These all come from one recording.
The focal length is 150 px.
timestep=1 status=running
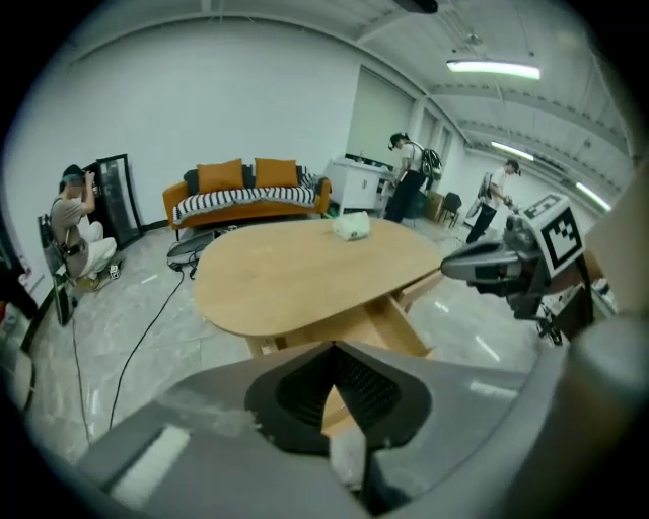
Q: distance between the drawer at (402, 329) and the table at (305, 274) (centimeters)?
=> 29.6
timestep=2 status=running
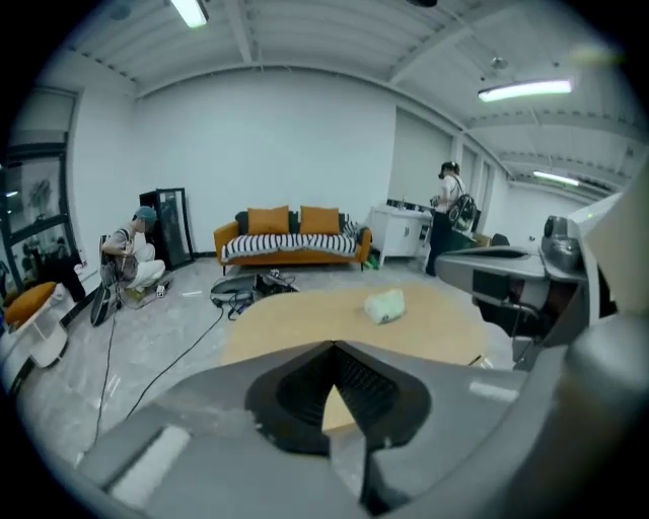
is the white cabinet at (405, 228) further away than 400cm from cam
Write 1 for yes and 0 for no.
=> 0
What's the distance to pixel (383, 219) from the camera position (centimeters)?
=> 190.3
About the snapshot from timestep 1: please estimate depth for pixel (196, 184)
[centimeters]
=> 126.1
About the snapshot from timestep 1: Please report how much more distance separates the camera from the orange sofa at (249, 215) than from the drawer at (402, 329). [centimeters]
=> 101.9
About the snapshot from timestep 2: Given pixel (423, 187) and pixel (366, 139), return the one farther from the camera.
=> pixel (423, 187)
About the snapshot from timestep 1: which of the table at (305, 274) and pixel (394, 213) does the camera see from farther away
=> pixel (394, 213)
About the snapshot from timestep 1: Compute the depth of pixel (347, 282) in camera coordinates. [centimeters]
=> 38.3
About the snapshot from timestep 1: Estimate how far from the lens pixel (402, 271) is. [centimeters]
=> 45.7
